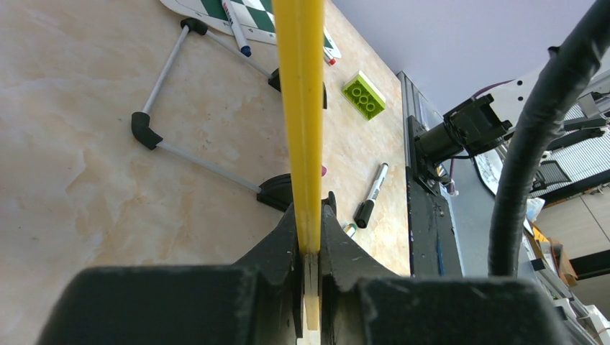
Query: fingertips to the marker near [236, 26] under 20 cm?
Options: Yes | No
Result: No
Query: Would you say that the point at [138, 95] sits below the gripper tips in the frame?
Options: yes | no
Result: no
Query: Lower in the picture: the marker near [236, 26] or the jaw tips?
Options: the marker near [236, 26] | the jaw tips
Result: the jaw tips
